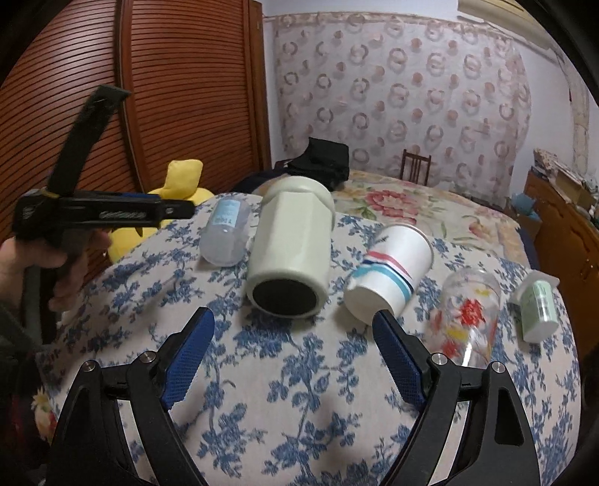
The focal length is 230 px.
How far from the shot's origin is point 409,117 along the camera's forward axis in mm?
1448

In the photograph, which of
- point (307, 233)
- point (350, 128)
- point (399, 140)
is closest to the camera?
point (307, 233)

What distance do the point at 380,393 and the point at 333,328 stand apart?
0.237 feet

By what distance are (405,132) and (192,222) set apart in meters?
1.828

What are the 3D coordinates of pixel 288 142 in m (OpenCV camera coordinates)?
(-0.045, -1.020, 2.063)

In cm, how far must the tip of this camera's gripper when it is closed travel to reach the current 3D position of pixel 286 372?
6.9

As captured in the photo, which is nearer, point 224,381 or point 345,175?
point 224,381

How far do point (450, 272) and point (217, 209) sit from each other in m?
0.299

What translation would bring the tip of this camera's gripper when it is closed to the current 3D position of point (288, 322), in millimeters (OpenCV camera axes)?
(-6, 31, 72)

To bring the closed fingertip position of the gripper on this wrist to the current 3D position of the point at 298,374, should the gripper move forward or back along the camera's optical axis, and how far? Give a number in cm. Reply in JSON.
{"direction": "forward", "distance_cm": 3.0}

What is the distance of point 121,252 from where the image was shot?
47.1 cm

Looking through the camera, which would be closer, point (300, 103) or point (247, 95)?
point (247, 95)

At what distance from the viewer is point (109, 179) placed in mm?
572

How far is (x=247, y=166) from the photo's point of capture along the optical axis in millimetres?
1183

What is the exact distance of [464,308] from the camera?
13.2 cm

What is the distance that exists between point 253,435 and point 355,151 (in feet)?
6.719

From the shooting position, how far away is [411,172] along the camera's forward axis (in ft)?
5.531

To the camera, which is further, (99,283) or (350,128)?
(350,128)

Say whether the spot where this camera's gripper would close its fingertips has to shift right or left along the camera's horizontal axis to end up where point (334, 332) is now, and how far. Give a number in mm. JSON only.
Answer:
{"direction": "right", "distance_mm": 35}

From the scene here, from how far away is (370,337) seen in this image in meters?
0.182

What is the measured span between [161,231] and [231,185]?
831 millimetres

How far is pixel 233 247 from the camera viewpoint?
252 millimetres

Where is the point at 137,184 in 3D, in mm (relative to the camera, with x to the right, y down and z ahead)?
(-564, -230, 675)

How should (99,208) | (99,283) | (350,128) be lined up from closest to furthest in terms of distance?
(99,208) → (99,283) → (350,128)

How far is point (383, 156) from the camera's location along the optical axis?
5.690 feet

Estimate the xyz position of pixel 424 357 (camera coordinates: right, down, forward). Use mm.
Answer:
(50, 42, 71)

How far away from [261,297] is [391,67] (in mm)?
1974
